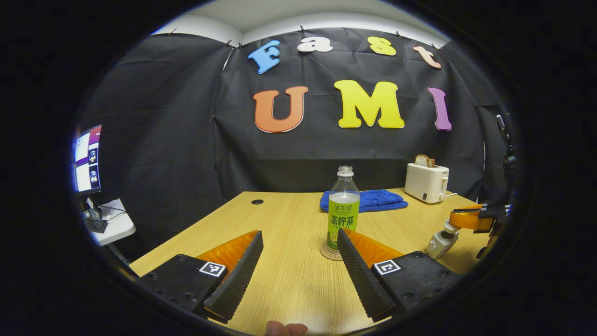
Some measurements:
**Question:** Where along the depth axis is pixel x=322, y=263, counting from the camera? Give it in centimeters. Return JSON.
**Answer:** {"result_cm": 22.4}

**Question:** Camera-to-pixel x=321, y=74 range? Give it in centimeters. Return JSON.
**Answer:** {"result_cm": 62.9}

**Question:** Which is at a greater distance from the camera, pixel x=386, y=244 or pixel x=254, y=119? Return JSON.
**Answer:** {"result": "pixel x=254, y=119"}

**Question:** how much further back is pixel x=404, y=152 compared to pixel x=241, y=243
Give it in centimeters. Return JSON.
**Answer:** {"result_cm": 46.3}

